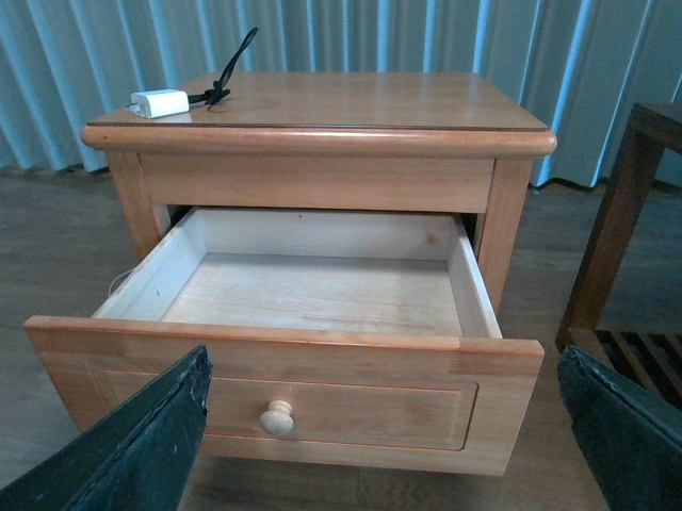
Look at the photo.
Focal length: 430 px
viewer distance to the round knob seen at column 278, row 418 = 0.314 m
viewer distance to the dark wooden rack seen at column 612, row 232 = 0.702 m
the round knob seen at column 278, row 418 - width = 0.024 m
